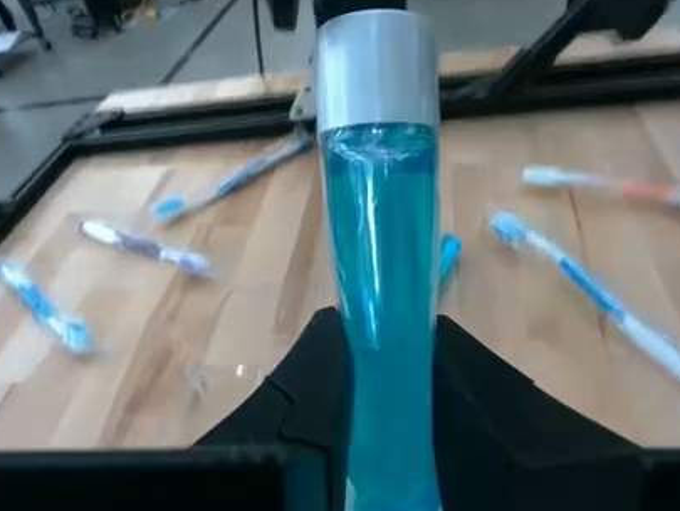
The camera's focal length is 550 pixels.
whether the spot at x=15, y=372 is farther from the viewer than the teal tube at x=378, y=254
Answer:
Yep.
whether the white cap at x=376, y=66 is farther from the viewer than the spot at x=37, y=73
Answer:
Nope.
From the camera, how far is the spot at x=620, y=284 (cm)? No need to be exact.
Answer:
37 cm.
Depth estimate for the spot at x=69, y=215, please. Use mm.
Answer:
558 mm.
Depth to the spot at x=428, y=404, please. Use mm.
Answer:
90 mm.
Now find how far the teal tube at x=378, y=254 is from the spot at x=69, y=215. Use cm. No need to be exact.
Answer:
55 cm.
